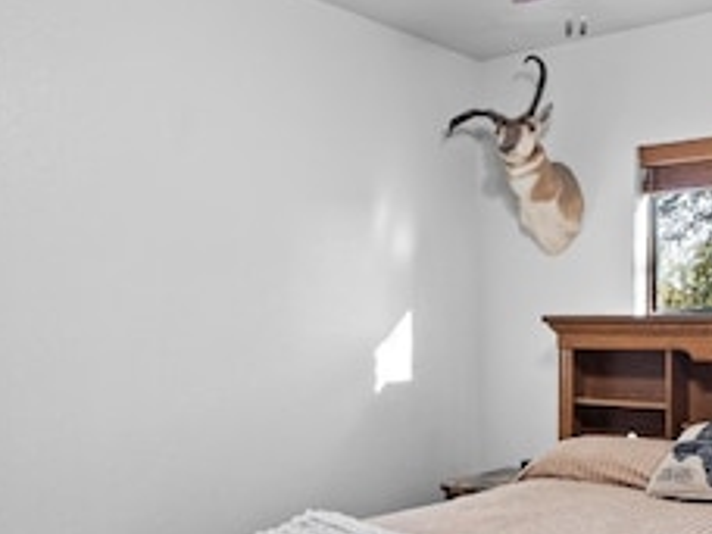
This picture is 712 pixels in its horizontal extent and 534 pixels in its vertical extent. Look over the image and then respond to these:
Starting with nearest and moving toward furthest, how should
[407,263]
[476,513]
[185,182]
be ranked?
[476,513], [185,182], [407,263]

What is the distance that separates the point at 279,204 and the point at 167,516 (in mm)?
1250

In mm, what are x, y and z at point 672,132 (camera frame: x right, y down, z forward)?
(1387, -580, 4133)

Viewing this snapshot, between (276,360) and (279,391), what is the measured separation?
0.41 ft

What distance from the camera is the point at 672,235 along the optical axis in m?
4.25

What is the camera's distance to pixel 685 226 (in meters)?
4.21

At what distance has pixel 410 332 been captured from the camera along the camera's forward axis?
436 cm

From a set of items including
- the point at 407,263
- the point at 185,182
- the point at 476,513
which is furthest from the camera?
the point at 407,263

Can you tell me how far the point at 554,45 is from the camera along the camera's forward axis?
14.9 feet

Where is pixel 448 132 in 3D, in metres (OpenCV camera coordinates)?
(0.45, -0.63, 4.55)

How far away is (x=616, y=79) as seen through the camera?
4.33m

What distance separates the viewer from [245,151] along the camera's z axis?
366 centimetres

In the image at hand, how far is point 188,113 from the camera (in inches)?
137

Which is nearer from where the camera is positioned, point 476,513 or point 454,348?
point 476,513

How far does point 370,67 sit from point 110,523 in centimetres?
220

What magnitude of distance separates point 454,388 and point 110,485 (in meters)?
1.93

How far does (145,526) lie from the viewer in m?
3.26

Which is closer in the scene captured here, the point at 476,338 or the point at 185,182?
the point at 185,182

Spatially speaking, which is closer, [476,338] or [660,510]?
[660,510]

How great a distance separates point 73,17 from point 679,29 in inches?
99.0

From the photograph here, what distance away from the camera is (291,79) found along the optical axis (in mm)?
3878

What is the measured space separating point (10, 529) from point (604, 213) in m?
2.79

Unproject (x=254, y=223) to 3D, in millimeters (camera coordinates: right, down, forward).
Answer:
(-376, -161, 3684)
